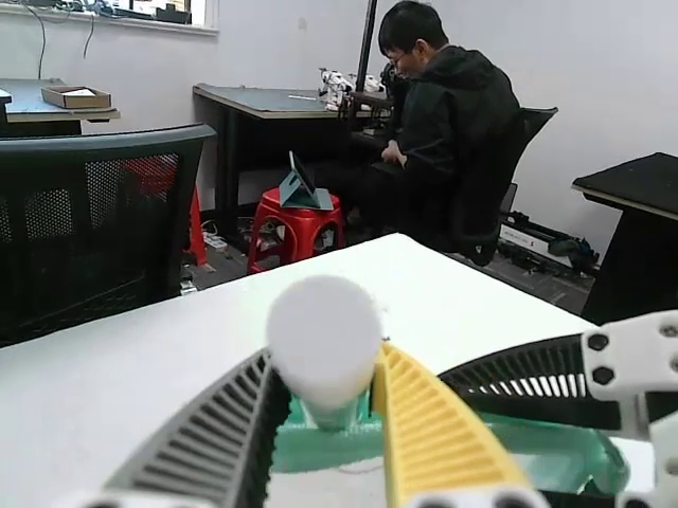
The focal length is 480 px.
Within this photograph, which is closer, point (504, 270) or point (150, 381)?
point (150, 381)

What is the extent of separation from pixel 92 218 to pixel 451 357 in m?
0.46

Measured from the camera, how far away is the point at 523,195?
2.62 m

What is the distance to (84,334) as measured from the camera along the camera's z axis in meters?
0.46

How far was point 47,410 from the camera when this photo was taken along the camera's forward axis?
1.249 ft

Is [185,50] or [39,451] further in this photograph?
[185,50]

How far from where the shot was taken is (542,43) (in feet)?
7.90

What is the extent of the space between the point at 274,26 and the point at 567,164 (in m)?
1.61

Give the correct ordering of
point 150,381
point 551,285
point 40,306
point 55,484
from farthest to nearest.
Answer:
1. point 551,285
2. point 40,306
3. point 150,381
4. point 55,484

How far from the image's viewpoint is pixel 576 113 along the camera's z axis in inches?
92.03

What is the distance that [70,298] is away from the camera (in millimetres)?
648

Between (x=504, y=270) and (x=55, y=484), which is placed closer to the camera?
(x=55, y=484)

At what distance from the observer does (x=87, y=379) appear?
16.25 inches

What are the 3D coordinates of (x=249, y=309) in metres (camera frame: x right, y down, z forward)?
(-0.098, 0.058, 0.524)

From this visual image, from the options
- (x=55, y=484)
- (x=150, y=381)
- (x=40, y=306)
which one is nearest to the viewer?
(x=55, y=484)

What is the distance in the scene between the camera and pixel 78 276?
640 mm

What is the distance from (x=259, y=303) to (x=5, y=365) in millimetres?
237

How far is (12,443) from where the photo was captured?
13.78 inches

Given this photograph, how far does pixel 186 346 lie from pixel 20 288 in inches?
11.00

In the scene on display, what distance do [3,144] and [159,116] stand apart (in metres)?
1.77

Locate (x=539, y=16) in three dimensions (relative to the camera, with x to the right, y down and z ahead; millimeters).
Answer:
(1004, -1202, 2399)

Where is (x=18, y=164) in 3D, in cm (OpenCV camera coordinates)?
(-32.6, -9.4, 48.8)

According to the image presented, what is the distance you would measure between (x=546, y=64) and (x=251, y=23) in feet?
4.82
